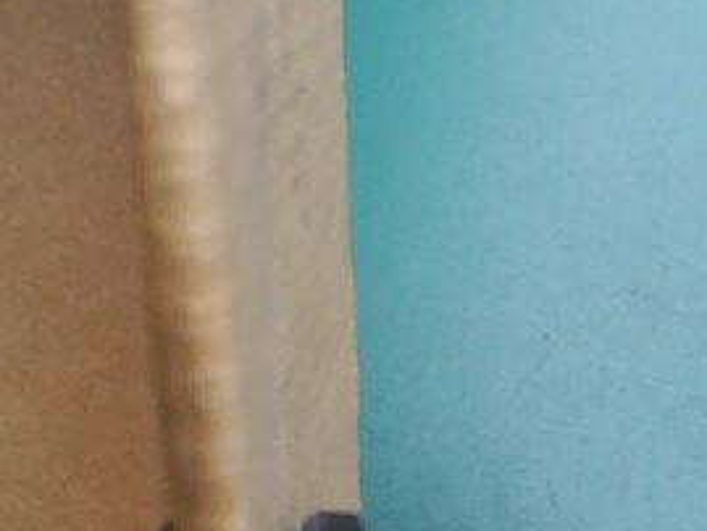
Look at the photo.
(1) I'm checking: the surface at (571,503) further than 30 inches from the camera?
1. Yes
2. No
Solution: 2
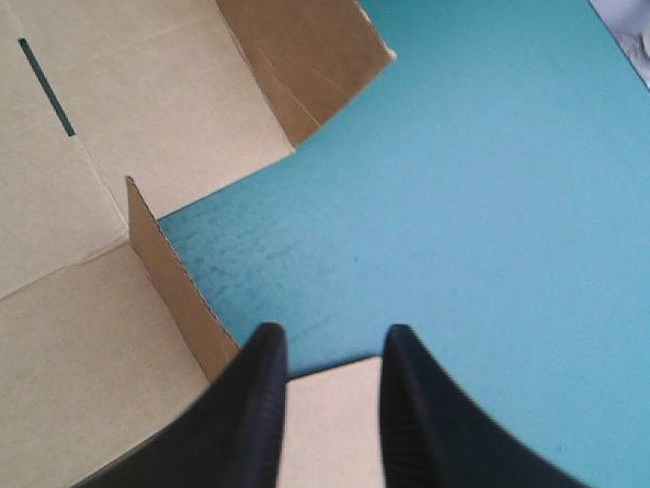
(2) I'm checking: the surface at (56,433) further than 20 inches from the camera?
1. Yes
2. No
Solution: 2
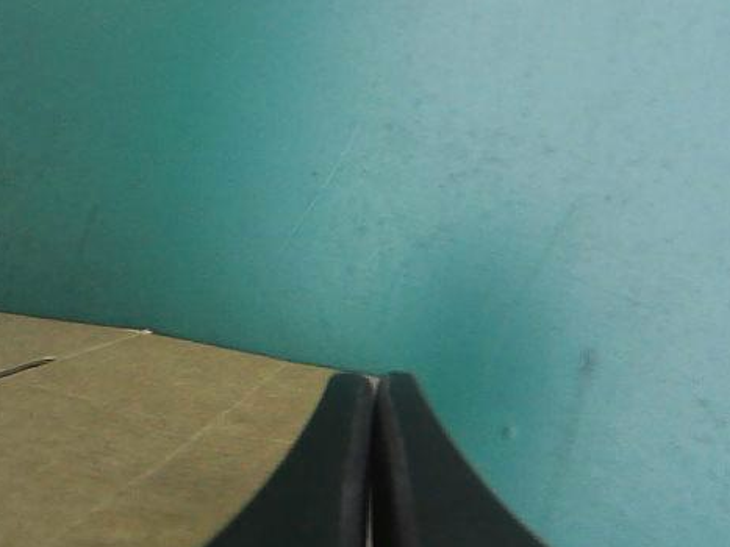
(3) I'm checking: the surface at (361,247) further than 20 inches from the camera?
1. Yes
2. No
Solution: 2
